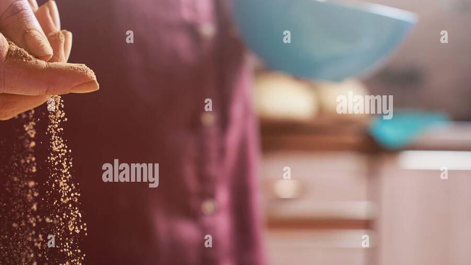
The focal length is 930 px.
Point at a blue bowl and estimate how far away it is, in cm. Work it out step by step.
Position in the image: (317, 32)
Opposite edges: (235, 20), (398, 43)
Size in the image = sqrt((398 - 235)^2 + (43 - 20)^2) = 165 px
Physical size: about 15.9 cm
Distance = focal length * physical size / size in the image = 930 * 15.9 / 165 = 89.6 cm
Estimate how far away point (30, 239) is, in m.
0.634
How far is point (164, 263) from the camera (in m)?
1.039
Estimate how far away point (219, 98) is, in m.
1.079
